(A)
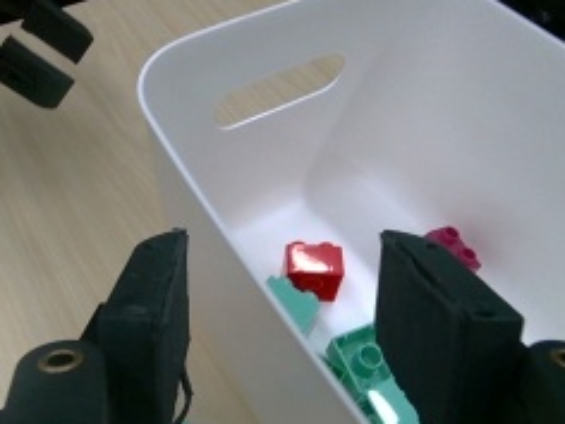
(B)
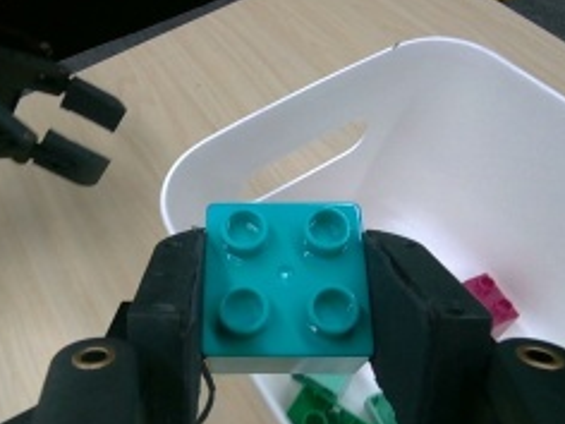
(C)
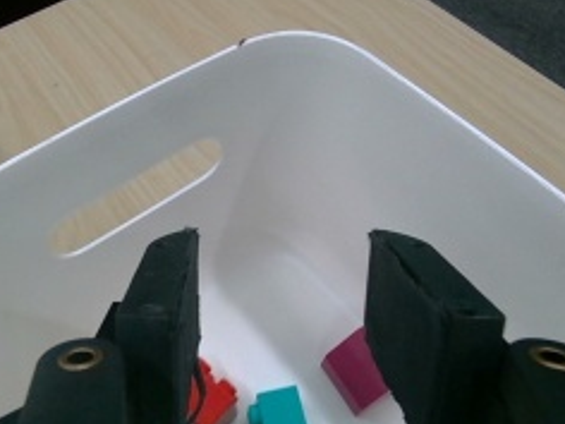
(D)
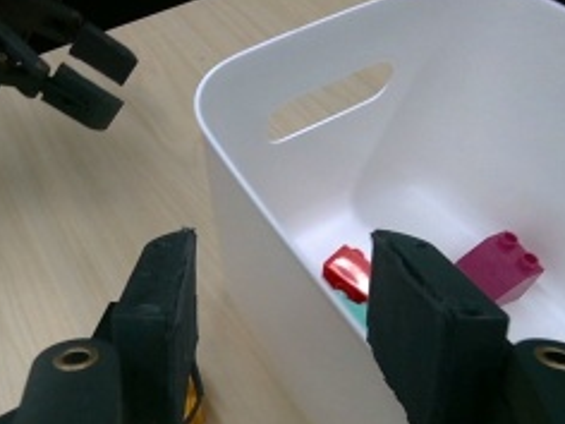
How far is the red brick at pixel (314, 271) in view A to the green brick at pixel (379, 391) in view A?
70 millimetres
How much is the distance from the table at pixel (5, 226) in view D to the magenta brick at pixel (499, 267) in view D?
318 millimetres
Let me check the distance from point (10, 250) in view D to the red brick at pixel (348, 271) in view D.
224 millimetres
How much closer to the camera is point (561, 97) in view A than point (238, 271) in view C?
46 millimetres
